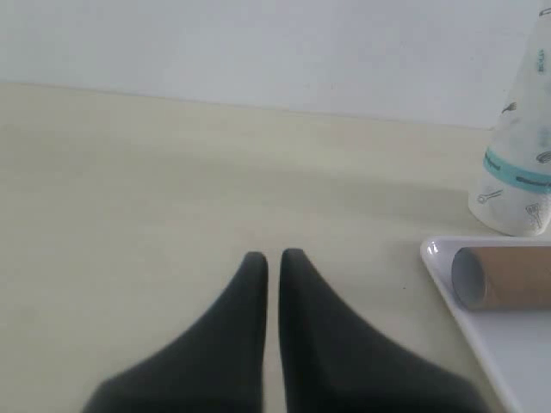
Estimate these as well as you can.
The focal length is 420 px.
> what depth is pixel (237, 302) at
Report lengths in mm. Roughly is fine.
86 mm
> What's the depth of pixel (84, 264) in this frame in mm? Roughly is fine.
356 mm
> Could you check if pixel (109, 376) is closer to the camera than 120 mm?
No
> What's the camera depth reading for pixel (54, 241) in mm? Roughly is fine.
378 mm
> Please report the distance between the lens and pixel (295, 247). Report lengths in mm. Roughly is fine.
395 mm
